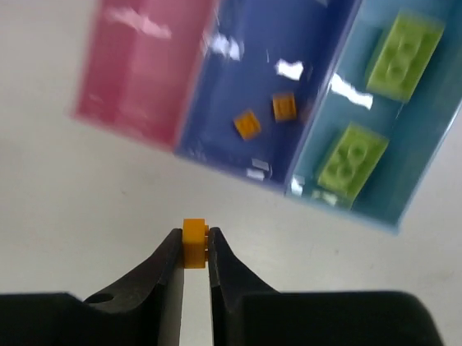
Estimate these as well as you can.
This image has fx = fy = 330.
The real width of the lime-green lego at (401, 56) is roughly 3.5 cm.
